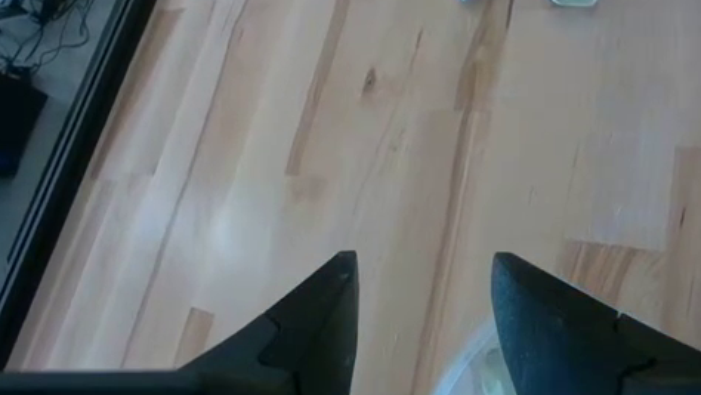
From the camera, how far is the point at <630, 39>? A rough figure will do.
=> About 23 centimeters.
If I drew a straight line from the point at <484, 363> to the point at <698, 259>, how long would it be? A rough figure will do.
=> About 10 centimeters.
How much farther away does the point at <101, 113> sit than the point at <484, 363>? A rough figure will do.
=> About 23 centimeters.
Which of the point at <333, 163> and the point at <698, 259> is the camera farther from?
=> The point at <333, 163>.
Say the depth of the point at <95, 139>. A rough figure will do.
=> About 44 centimeters.
